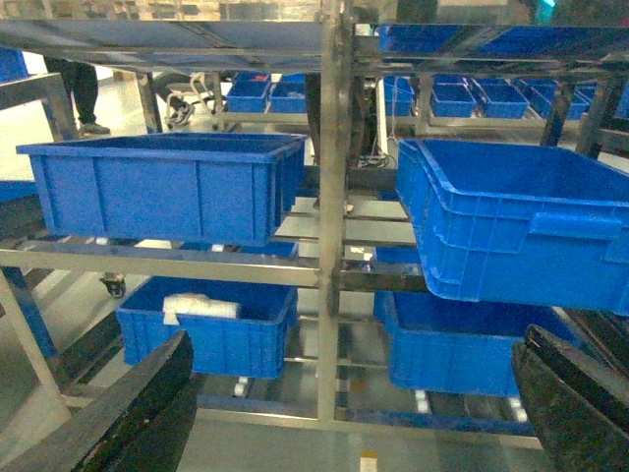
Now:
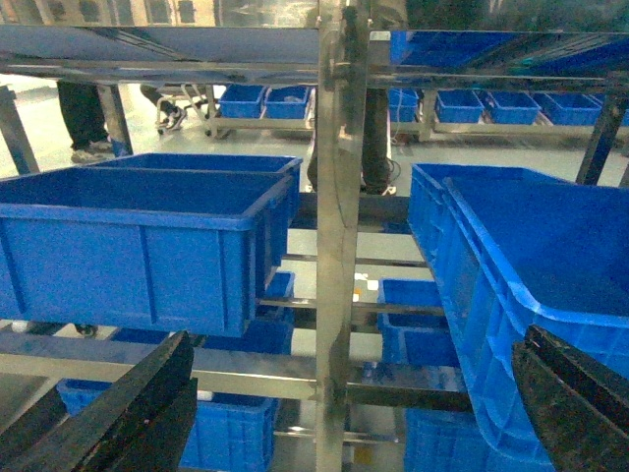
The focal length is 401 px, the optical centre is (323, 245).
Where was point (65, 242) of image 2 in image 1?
[140, 174]
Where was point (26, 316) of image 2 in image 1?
[107, 233]
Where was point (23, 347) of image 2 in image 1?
[110, 251]
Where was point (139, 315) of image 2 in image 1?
[191, 229]
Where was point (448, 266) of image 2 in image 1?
[417, 203]
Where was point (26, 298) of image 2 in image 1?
[108, 217]
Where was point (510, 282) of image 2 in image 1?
[442, 181]
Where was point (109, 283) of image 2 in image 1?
[170, 205]
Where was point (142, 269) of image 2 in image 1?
[195, 194]
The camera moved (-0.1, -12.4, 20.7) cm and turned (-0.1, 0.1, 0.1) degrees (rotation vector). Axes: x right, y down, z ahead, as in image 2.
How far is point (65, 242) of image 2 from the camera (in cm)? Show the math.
Match in image 1: (140, 174)
Lens distortion: small
Without the rotation = (140, 174) rotated by (0.1, -0.1, -0.1) degrees = (139, 174)
Parallax in x = 139 − 65 = 74 px
Pixels from centre = 139 − 323 = -184 px
Depth = (focal length × move right − pixels from centre × move ahead) / parallax = (401 × (-0.1) − (-184) × 20.7) / 74 = (-40.1 − (-3808.8)) / 74 = 3768.7 / 74 = 50.9 cm
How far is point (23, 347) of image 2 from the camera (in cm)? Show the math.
Match in image 1: (110, 251)
Lens distortion: small
Without the rotation = (110, 251) rotated by (0.1, -0.1, -0.1) degrees = (109, 251)
Parallax in y = 251 − 347 = -96 px
Pixels from centre = 251 − 245 = 6 px
Depth = (focal length × move down − pixels from centre × move ahead) / parallax = (401 × (-12.4) − 6 × 20.7) / (-96) = (-4972.4 − 124.2) / (-96) = -5096.6 / (-96) = 53.1 cm
